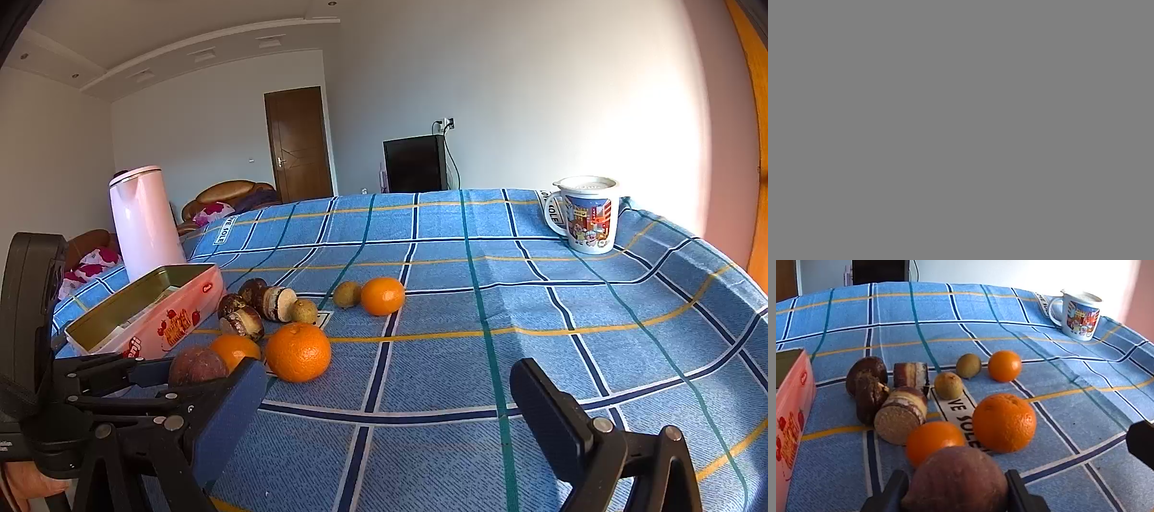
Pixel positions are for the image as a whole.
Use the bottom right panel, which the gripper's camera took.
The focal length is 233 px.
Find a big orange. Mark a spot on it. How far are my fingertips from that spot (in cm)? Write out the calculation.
Where the fingertips would meet: pixel (954, 477), depth ≈ 13.1 cm
Big orange: pixel (1004, 422), depth ≈ 15.2 cm
Forward = object depth - fingertip depth = 15.2 - 13.1 = 2.1 cm
Right of the fingertips ≈ 3.3 cm
Down from the fingertips ≈ -3.0 cm
Total distance = √(forward² + right² + down²) = √(2.1² + 3.3² + (-3.0)²) = 4.9 cm
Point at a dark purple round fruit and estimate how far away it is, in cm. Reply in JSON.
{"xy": [958, 497], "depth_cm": 9.0}
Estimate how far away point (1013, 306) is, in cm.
44.2
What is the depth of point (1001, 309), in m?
0.43
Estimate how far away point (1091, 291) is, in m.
0.90
